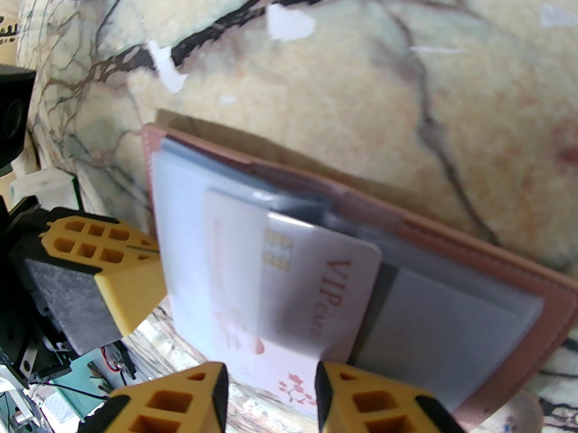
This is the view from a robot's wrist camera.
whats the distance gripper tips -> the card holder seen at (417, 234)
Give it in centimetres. 5.4 centimetres
